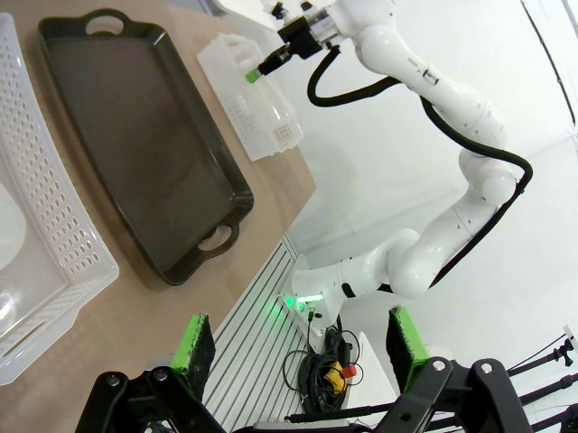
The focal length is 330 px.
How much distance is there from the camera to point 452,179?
1.52m

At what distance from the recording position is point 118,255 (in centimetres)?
33.5

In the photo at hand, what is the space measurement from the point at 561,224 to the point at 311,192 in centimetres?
153.2

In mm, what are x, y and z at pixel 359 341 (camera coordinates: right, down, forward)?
(280, 475, 1204)

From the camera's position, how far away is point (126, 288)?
329mm

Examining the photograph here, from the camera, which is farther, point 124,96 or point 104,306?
point 124,96

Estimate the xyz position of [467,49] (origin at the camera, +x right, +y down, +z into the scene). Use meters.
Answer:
(0.839, -0.805, 1.226)

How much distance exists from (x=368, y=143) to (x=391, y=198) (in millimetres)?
321

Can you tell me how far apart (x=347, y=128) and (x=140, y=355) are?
1436mm

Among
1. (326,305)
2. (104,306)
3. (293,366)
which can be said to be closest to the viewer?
(104,306)

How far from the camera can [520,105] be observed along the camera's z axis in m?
1.25

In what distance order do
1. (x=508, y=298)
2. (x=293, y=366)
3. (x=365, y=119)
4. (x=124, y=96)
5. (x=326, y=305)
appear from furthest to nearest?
(x=508, y=298) → (x=365, y=119) → (x=326, y=305) → (x=293, y=366) → (x=124, y=96)

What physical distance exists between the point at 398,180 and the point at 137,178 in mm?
1439

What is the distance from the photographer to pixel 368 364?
3.983 feet

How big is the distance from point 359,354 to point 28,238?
1.17 meters

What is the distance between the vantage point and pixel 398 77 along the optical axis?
0.56 meters

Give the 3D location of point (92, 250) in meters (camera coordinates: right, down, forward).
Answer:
(-0.165, 0.025, 0.241)

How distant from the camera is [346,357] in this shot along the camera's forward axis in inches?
40.39

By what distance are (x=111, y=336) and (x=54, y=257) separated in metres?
0.10

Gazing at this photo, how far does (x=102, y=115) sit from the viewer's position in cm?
36.2

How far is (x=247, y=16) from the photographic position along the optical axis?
1130 mm

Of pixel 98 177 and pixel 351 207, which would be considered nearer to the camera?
pixel 98 177

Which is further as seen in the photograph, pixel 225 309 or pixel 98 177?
pixel 225 309
